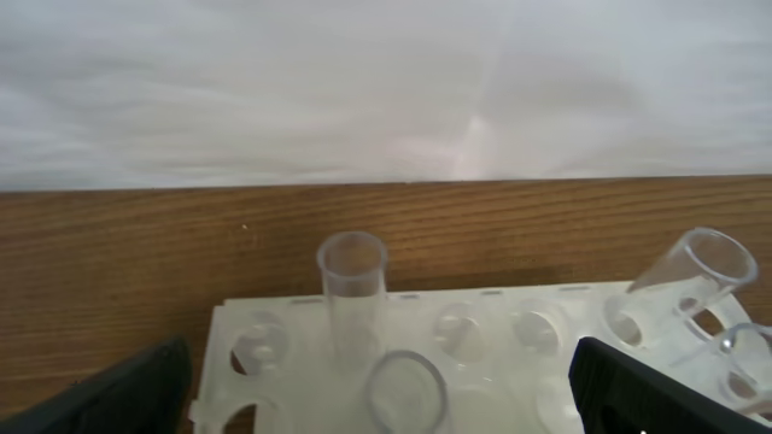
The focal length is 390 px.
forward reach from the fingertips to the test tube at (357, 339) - 2.1 centimeters
